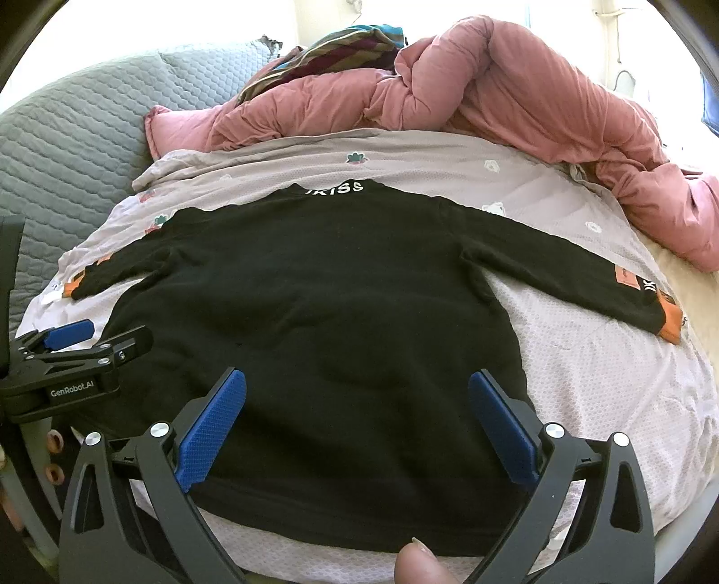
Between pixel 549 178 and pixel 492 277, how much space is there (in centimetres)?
39.4

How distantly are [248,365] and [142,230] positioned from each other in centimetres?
45.5

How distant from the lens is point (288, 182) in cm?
46.6

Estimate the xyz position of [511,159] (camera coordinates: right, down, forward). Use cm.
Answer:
(34.3, -30.3, 48.8)

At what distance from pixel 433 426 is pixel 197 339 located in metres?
0.20

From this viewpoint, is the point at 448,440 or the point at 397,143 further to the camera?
the point at 397,143

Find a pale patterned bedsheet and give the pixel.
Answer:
[607, 360]

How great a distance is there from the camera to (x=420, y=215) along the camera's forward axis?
343 mm

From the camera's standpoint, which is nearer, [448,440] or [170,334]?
[448,440]

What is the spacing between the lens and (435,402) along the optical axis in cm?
15.7

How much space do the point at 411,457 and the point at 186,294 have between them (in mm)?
253

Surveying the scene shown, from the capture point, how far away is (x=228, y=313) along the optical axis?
0.23m

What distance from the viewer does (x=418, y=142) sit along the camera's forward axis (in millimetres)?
544

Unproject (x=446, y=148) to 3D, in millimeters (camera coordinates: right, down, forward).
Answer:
(199, -327, 530)

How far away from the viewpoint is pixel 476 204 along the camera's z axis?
0.38 metres

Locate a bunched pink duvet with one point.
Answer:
[517, 90]

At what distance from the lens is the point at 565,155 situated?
0.42 m

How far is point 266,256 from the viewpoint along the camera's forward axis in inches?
12.00
